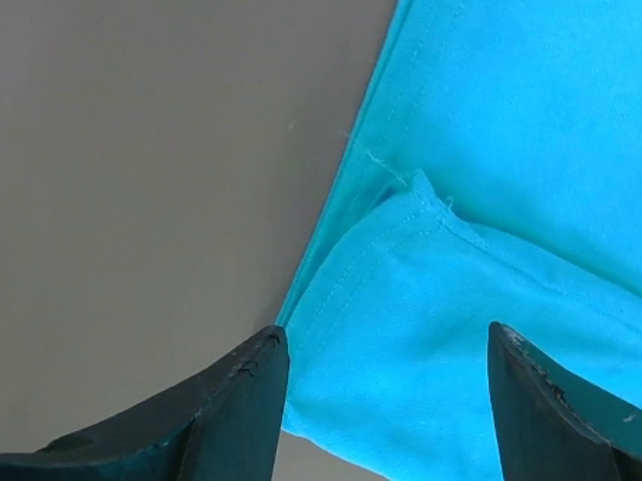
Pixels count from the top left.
How far must I push the gripper forward so the fingertips line up with the fabric at <589, 159>?
(A) 163 mm
(B) 88 mm
(C) 300 mm
(D) 48 mm
Answer: B
My fingers vs the fabric at <589, 159>: how far apart, left to right?
(A) left by 78 mm
(B) right by 78 mm
Answer: B
